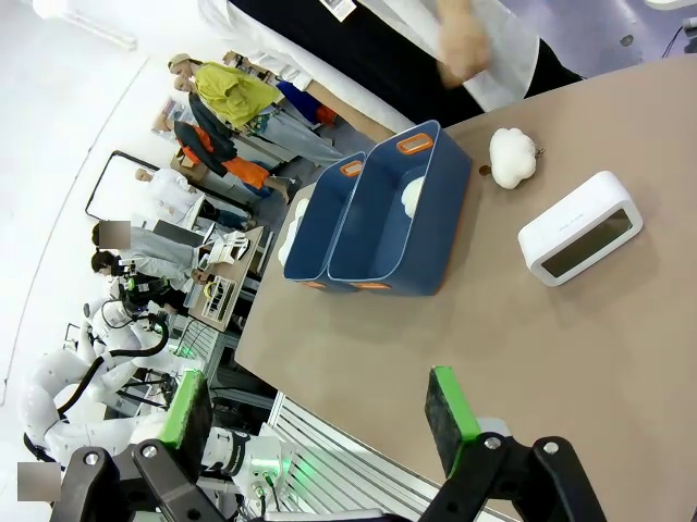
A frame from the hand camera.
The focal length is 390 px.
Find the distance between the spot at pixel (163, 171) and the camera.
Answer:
180.6 inches
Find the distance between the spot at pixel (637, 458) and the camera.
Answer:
10.2 inches
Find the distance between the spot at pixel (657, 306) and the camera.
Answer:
11.9 inches
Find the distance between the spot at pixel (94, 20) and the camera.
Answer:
141.3 inches
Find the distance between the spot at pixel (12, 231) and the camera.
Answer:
129.7 inches
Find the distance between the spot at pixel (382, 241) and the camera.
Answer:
29.0 inches
